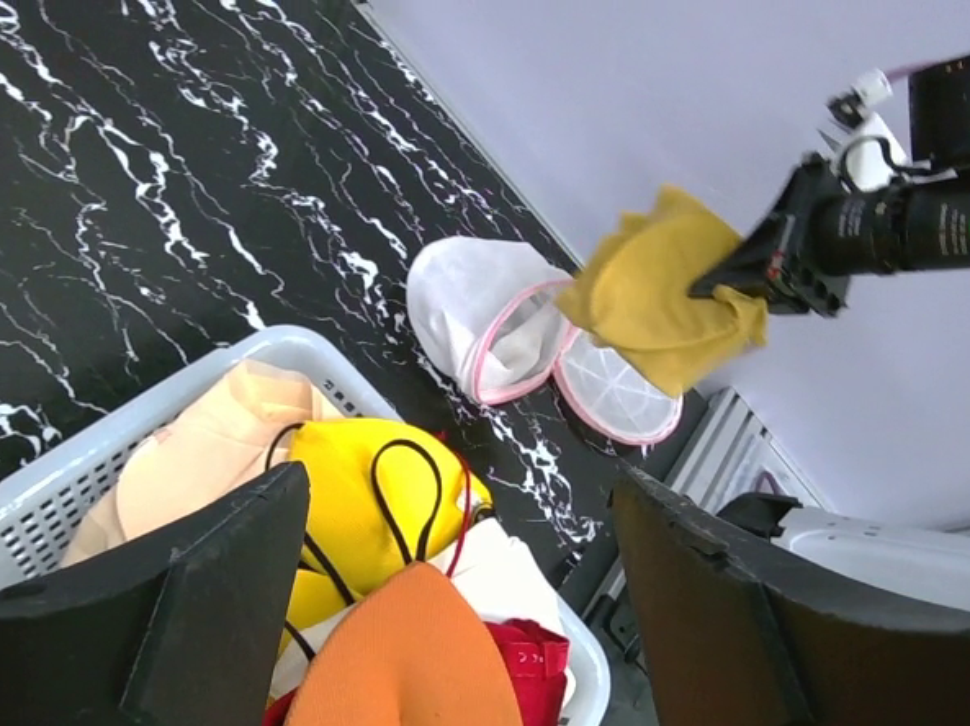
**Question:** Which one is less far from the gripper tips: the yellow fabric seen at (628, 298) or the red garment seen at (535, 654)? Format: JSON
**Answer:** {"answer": "red garment"}

